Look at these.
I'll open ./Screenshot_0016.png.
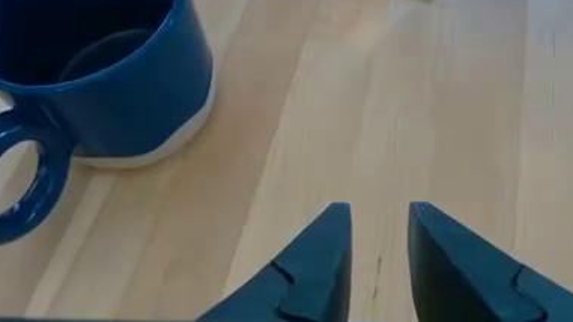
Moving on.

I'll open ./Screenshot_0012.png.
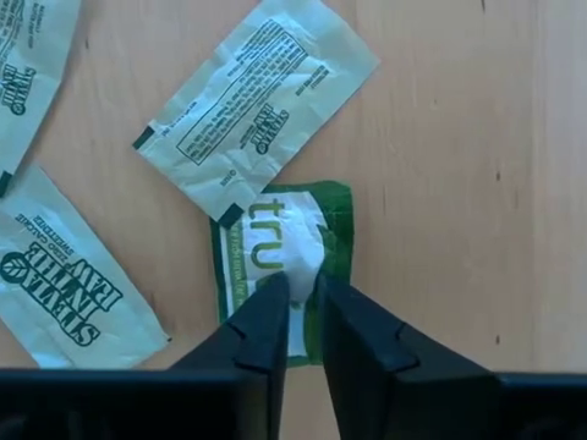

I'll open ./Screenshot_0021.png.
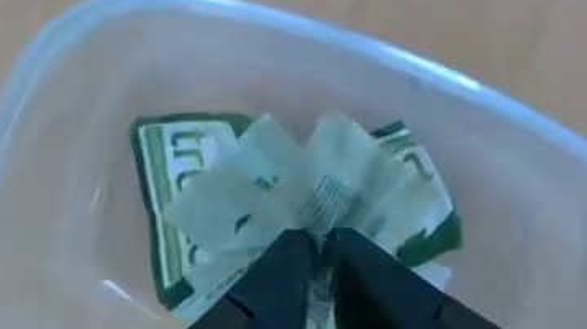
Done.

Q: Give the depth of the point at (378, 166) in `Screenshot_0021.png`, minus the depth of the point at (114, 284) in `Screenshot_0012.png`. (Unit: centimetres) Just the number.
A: 2.4
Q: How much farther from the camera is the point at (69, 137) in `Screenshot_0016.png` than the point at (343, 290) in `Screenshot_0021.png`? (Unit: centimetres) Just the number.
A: 16.3
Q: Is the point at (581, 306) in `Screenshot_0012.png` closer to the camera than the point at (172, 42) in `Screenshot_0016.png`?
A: yes
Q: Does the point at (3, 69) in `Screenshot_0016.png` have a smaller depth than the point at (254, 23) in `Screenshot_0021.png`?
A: no
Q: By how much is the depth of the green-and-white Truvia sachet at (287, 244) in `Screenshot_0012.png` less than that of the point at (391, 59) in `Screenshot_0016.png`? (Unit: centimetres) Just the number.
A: 20.7
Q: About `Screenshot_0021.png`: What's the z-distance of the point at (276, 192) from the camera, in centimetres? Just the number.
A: 12.6
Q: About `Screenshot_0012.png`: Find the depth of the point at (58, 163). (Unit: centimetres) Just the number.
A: 10.2
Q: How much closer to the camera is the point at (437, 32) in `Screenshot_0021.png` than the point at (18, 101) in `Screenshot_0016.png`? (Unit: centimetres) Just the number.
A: 8.2
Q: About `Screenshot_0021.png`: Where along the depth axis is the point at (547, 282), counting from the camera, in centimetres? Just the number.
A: 15.4
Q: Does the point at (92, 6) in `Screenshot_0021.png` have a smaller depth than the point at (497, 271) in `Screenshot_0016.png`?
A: no
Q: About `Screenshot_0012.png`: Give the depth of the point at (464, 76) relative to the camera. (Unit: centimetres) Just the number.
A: 10.7
